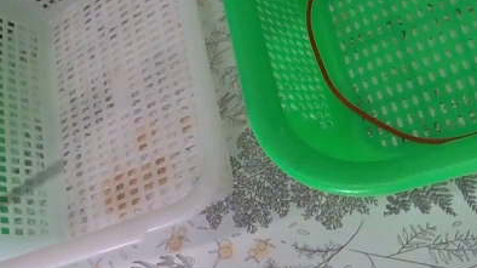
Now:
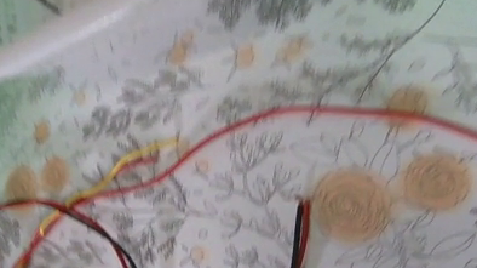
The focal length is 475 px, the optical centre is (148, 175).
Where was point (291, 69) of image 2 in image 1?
[260, 264]
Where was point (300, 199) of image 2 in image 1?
out of view
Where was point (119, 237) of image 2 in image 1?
out of view
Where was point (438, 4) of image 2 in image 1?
[358, 227]
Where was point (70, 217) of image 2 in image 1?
out of view
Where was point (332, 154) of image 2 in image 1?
out of view
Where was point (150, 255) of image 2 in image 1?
out of view
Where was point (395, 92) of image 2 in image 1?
out of view
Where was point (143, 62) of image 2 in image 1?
[148, 247]
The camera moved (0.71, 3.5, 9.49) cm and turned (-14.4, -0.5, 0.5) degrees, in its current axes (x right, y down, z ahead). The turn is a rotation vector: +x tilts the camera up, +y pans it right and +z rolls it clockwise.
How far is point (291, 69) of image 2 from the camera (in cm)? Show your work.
Match in image 1: (260, 264)
Lens distortion: small
With the camera's turn undone = (260, 264) rotated by (14.4, 0.5, -0.5) degrees = (263, 143)
Shift in y = 143 − 69 = 74 px
Pixels from centre = 143 − 175 = -32 px
Depth = (focal length × move down − pixels from centre × move ahead) / shift = (475 × 3.5 − (-32) × 9.49) / 74 = (1662.5 − (-303.68)) / 74 = 1966.18 / 74 = 26.6 cm
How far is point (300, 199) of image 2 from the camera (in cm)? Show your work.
Match in image 1: out of view, so can't triangulate
Depth ≈ 26.1 cm
